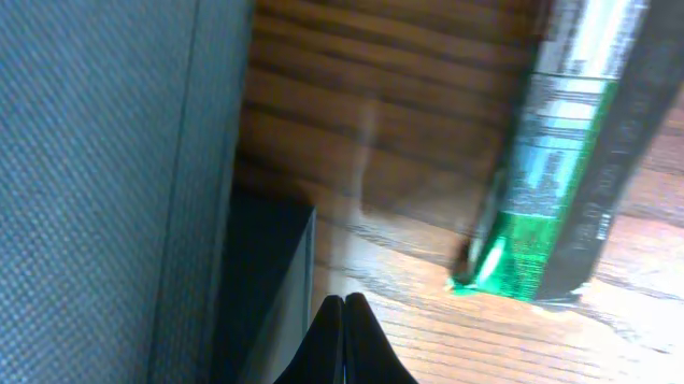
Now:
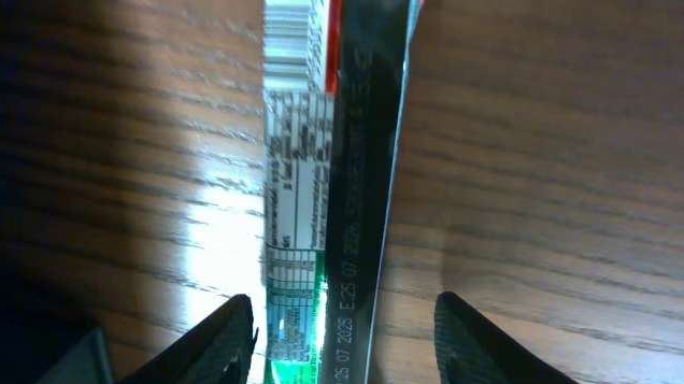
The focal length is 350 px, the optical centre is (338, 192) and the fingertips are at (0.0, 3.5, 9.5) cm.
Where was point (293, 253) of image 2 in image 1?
[580, 82]
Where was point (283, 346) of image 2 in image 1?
[531, 198]
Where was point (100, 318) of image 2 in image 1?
[311, 196]
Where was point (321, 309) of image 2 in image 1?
[588, 154]
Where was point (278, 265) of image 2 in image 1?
[556, 97]
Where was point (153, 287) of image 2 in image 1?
[359, 156]
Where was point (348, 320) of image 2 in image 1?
[616, 168]
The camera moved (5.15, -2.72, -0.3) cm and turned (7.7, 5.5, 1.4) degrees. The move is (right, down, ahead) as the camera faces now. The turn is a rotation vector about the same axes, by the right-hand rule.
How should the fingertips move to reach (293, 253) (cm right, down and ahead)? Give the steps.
In image 1: (580, 82)
Lens distortion: small
Without the rotation = (580, 82) rotated by (-7.7, -5.5, -1.4) degrees = (525, 132)
Shift in x = 525 − 293 = 232 px
Pixels from centre = 525 − 338 = 187 px
Depth = (focal length × move right − pixels from centre × move ahead) ÷ shift = (350 × 5.15 − 187 × (-0.3)) ÷ 232 = (1802.5 − (-56.1)) ÷ 232 = 1858.6 ÷ 232 = 8.0 cm
Right of the camera = (x − centre x) × depth ÷ focal length = (293 − 338) × 8.0 ÷ 350 = -1.0 cm
Down from the camera = (y − centre y) × depth ÷ focal length = (253 − 192) × 8.0 ÷ 350 = 1.4 cm
Offset = (right, down, depth) − fingertips = (-1.0, 1.4, 8.0) − (0.0, 3.5, 9.5) = (-1.0, -2.1, -1.5) cm
Between the fingers? no
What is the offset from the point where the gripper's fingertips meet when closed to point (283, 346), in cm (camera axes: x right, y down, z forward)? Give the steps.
In image 1: (531, 198)
Lens distortion: small
Without the rotation = (531, 198) rotated by (-7.7, -5.5, -1.4) degrees = (492, 240)
Shift in x = 492 − 283 = 209 px
Pixels from centre = 492 − 338 = 154 px
Depth = (focal length × move right − pixels from centre × move ahead) ÷ shift = (350 × 5.15 − 154 × (-0.3)) ÷ 209 = (1802.5 − (-46.2)) ÷ 209 = 1848.7 ÷ 209 = 8.8 cm
Right of the camera = (x − centre x) × depth ÷ focal length = (283 − 338) × 8.8 ÷ 350 = -1.4 cm
Down from the camera = (y − centre y) × depth ÷ focal length = (346 − 192) × 8.8 ÷ 350 = 3.9 cm
Offset = (right, down, depth) − fingertips = (-1.4, 3.9, 8.8) − (0.0, 3.5, 9.5) = (-1.4, 0.4, -0.7) cm
Between the fingers? yes
